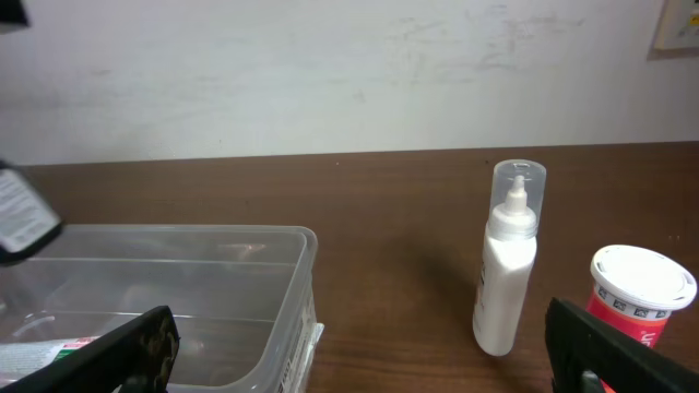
Would the horizontal pixel coordinate of the centre be larger than that of the container seen at column 226, row 273? Answer: yes
If you rotated the image a half turn, which side of the white spray bottle seen at column 520, row 230 would the white cap seen at column 637, row 273 be on, left or right? Answer: left
Suppose this picture is shown in a mirrored, selfie-style preview. Does the white spray bottle seen at column 520, row 230 appear on the right or left side of the white cap seen at column 637, row 273? Answer: right
